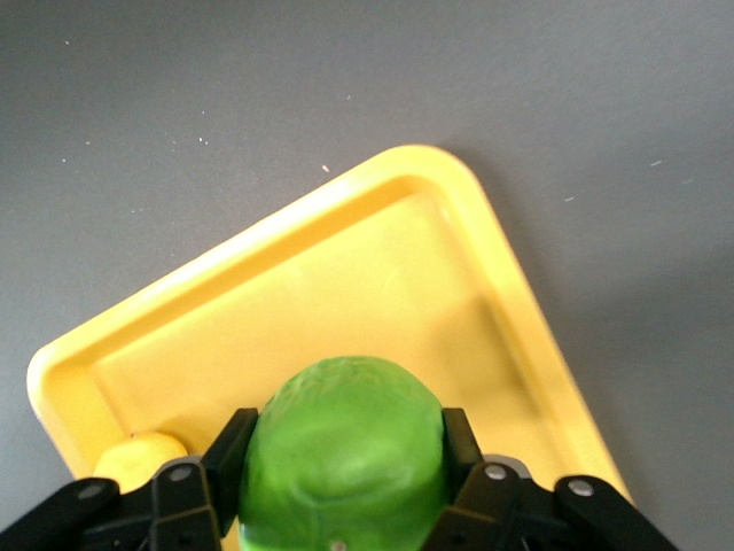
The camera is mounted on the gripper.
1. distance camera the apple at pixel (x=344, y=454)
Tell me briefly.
Its depth is about 12.0 centimeters.
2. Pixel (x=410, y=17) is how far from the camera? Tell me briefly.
It's roughly 23.2 centimeters from the lens.
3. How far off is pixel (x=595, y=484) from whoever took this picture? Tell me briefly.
Pixel (x=595, y=484) sits about 10.2 centimeters away.
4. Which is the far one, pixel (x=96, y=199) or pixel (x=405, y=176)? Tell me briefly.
Pixel (x=96, y=199), it's more distant.
